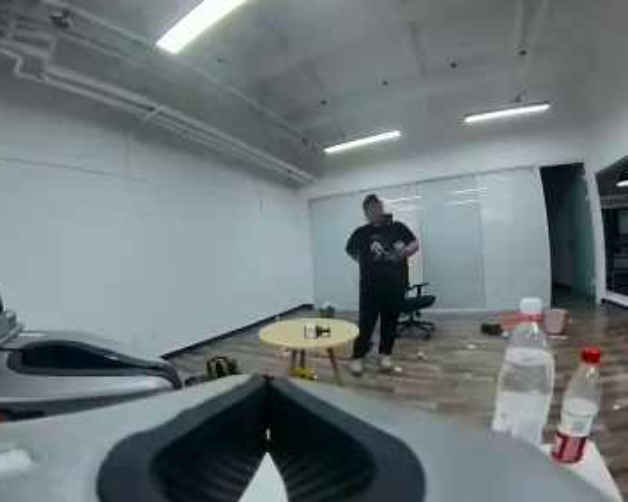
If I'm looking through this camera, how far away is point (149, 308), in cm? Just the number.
253.1
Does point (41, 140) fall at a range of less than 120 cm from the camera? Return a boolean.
False
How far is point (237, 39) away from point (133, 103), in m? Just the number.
1.468
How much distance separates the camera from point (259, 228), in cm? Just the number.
437.5
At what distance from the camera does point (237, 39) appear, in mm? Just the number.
2540
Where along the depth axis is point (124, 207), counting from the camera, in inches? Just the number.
91.9
